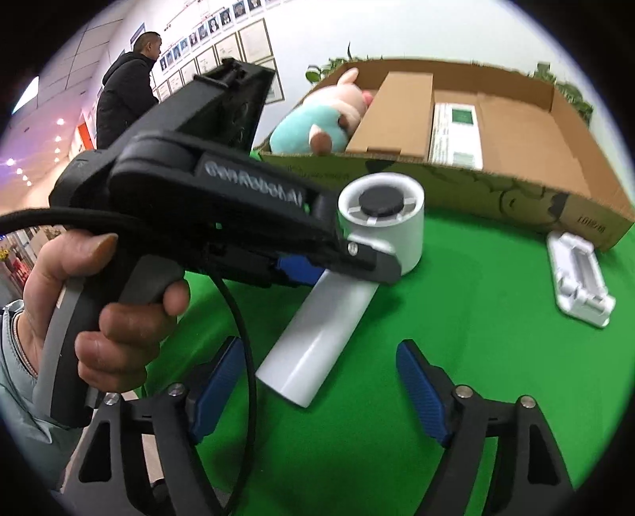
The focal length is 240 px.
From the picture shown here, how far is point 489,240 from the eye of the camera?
7.34 inches

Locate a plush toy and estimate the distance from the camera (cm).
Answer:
(318, 119), 24.0 cm

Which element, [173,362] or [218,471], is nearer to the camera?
[218,471]

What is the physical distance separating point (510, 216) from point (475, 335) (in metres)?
0.133

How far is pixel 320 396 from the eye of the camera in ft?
0.449

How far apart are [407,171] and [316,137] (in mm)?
96

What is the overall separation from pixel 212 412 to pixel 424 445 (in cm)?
11.0

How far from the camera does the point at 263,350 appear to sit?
165 mm

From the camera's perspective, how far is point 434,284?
17.2cm

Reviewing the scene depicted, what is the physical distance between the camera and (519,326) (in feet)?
0.428

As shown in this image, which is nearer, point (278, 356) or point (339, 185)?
point (278, 356)

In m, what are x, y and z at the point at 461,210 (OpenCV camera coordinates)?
(0.143, -0.063, 0.209)

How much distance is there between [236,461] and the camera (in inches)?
4.41

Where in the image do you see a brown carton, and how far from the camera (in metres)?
[397, 115], 0.239 metres

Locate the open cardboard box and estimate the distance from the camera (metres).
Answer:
[476,187], 0.176 metres

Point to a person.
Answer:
[127, 87]

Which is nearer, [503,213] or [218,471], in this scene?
[218,471]

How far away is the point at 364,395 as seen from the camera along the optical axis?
5.20 inches

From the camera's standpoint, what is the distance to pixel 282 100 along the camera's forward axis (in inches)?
54.73

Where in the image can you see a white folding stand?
(580, 278)

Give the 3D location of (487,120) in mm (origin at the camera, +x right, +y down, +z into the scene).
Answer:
(279, -250, 272)

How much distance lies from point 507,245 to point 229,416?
268mm

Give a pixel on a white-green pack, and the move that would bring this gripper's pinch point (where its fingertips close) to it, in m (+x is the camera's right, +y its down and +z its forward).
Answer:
(457,135), offset (0.174, -0.211, 0.109)
